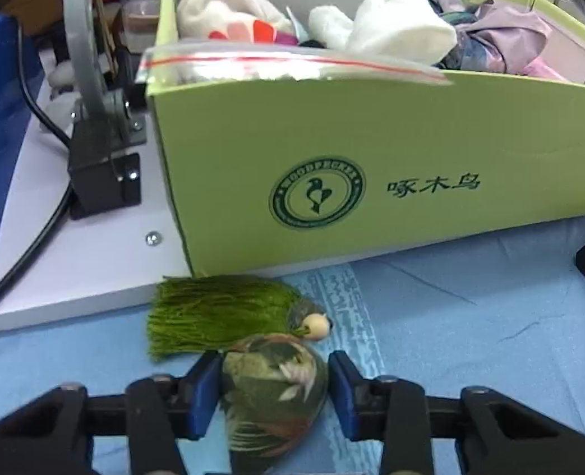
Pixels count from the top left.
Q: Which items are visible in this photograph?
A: The visible items include a black gripper, a patterned object, a green tassel, a light green box containing fabric items, a clear plastic bag, a black cable and a blue cloth surface.
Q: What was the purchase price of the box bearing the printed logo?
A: The photograph does not reveal its price.
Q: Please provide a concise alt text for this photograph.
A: A robotic gripper holds a patterned object with a green tassel in front of a light green box.
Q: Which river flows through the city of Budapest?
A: The Danube.
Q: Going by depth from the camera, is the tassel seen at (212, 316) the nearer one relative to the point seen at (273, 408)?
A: nope
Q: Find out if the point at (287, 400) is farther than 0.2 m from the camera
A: nope
